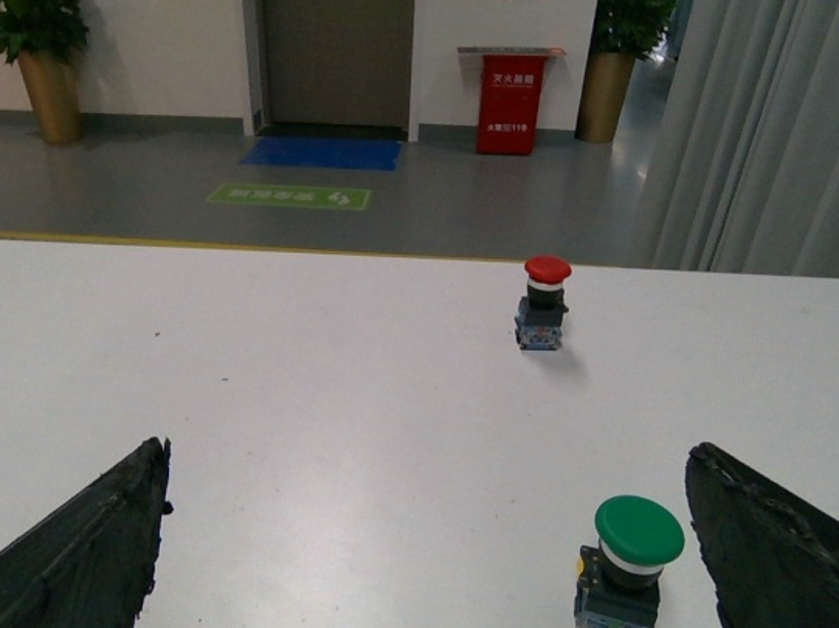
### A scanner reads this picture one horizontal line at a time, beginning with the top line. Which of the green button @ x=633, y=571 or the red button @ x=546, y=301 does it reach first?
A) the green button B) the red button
B

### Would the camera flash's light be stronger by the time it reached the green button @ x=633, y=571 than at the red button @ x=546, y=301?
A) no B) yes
B

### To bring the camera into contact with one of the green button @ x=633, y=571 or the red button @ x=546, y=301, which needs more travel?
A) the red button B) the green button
A

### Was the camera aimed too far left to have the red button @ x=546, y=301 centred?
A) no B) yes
B

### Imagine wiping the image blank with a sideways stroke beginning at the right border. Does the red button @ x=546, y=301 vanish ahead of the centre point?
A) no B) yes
B

